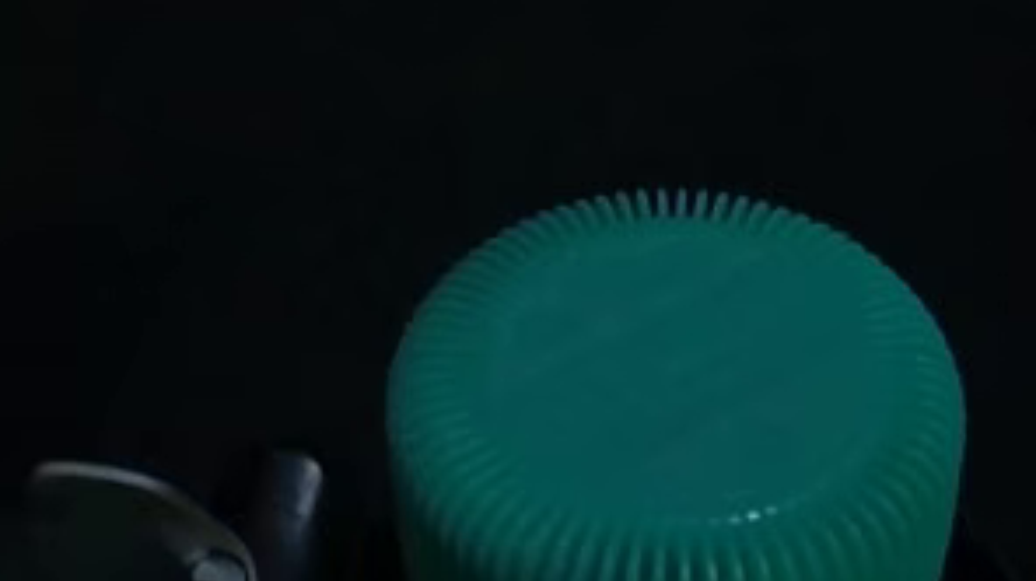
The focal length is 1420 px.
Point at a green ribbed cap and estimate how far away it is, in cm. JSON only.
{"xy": [677, 407], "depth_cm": 6.5}
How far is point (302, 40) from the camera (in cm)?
59.7
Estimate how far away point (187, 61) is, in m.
0.60
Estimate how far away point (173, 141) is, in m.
0.59
